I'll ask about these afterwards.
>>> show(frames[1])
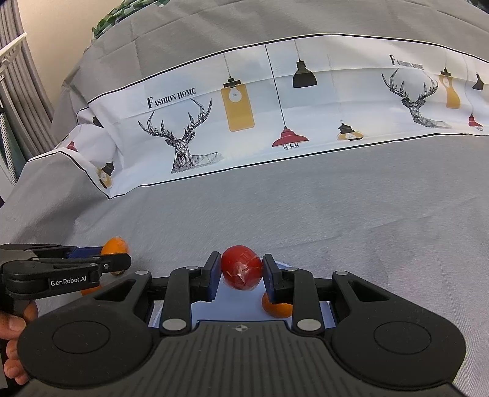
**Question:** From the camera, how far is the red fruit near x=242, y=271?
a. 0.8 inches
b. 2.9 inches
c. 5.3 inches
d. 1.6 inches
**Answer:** c

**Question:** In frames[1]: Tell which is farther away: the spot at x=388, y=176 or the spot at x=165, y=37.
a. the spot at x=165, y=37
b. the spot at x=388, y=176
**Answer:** a

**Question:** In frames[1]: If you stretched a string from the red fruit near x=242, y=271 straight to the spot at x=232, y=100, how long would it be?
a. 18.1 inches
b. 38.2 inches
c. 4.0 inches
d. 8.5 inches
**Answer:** a

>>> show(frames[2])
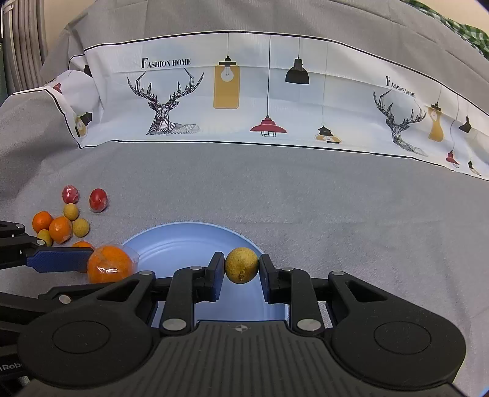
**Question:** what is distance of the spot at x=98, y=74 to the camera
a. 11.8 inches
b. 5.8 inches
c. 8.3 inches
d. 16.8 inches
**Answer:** d

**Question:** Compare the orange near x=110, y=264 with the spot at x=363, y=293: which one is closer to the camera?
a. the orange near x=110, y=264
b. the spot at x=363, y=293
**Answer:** b

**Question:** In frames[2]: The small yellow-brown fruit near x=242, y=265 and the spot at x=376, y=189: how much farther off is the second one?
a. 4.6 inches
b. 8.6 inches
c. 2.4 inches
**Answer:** b

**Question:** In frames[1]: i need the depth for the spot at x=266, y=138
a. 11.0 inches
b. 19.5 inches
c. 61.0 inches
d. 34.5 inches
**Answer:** b

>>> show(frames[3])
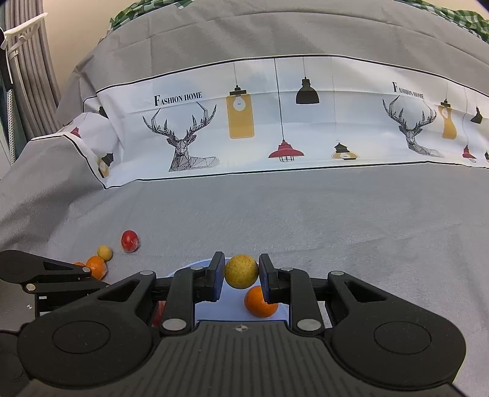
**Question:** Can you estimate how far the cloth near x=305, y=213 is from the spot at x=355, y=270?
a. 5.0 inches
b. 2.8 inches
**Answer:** a

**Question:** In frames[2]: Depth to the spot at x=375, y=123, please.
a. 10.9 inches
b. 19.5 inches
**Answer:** b

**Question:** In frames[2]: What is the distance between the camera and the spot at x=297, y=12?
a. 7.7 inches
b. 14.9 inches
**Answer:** b

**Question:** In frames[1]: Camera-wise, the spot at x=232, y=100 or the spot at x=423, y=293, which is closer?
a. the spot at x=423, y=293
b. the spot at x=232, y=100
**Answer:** a

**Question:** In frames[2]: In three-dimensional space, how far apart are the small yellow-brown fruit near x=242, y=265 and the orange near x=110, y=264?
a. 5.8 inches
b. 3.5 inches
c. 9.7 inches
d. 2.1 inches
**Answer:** b

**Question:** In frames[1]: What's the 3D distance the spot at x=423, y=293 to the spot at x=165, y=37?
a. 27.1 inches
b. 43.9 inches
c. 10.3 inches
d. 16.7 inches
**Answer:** a

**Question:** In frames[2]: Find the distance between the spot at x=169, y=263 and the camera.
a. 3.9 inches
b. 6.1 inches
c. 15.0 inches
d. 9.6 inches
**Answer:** d

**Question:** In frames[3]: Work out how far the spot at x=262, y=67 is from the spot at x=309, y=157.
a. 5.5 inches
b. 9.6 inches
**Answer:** b

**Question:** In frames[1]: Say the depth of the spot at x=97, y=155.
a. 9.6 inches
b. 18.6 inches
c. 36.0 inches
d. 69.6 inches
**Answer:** b

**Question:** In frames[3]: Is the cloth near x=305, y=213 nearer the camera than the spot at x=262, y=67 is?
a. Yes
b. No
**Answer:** a

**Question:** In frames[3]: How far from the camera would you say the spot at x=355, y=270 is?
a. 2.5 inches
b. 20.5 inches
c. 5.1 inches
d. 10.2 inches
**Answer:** d

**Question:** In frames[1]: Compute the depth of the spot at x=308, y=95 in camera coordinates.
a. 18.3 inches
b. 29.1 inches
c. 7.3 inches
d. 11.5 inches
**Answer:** a

